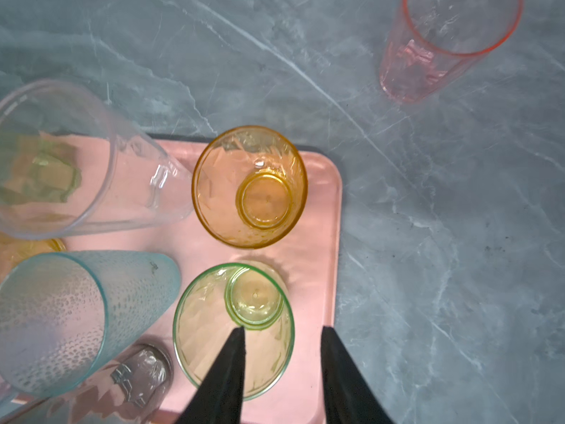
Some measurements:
To aim the arm at the tray seen at [292, 402], jog it 1.3 cm right and 18.6 cm down.
Counting only the direction the gripper points, the tray seen at [292, 402] is ahead of the jaw tips by 6.7 cm.
